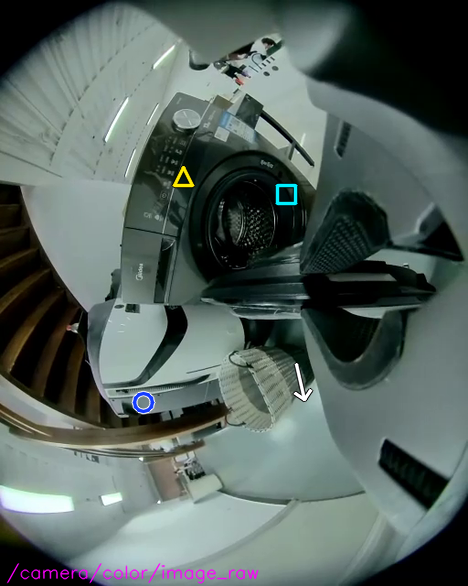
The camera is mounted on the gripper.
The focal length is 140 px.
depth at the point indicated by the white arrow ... 68.9 cm.
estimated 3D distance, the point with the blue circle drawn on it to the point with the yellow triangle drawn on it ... 98.1 cm.
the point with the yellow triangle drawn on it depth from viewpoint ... 25.2 cm.
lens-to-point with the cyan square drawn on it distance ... 43.1 cm.
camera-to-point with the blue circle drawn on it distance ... 54.9 cm.
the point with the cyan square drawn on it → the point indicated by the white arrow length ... 110.4 cm.
